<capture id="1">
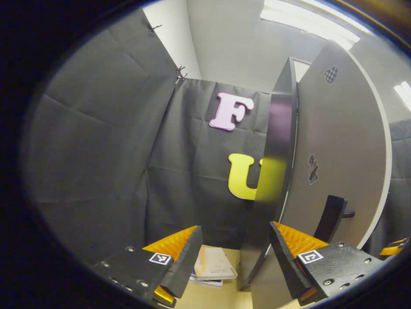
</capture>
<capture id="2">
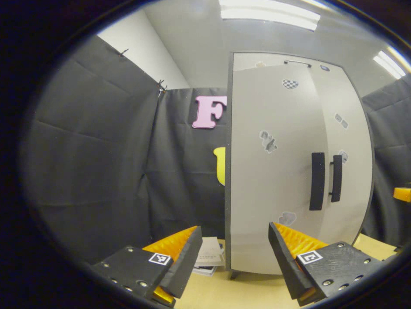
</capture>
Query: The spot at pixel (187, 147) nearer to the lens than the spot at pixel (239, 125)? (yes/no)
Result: no
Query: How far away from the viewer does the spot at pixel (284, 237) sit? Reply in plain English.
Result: The camera is 0.086 m from the spot at pixel (284, 237).
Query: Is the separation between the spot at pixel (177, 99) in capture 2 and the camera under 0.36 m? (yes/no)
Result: no
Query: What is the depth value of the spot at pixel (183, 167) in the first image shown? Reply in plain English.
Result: It's 0.673 m away.
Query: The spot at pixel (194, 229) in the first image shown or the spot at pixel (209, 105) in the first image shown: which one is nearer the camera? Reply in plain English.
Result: Should be the spot at pixel (194, 229) in the first image shown.
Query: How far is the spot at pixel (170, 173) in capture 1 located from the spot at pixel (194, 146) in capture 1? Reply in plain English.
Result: ~0.194 m
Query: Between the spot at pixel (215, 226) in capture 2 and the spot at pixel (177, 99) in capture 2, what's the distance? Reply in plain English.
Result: 0.879 m
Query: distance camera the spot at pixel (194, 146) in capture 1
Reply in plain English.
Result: 0.683 m.
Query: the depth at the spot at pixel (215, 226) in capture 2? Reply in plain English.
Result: The depth is 0.649 m.
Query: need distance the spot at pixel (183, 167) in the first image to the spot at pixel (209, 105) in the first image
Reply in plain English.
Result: Looks like 0.397 m.
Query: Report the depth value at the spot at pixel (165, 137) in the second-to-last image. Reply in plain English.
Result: That's 0.716 m.
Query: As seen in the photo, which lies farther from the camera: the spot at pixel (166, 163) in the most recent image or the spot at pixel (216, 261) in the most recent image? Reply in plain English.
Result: The spot at pixel (166, 163) in the most recent image lies farther out.
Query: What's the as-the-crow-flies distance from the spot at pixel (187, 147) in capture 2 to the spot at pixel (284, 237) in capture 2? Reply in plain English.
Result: roughly 0.703 m
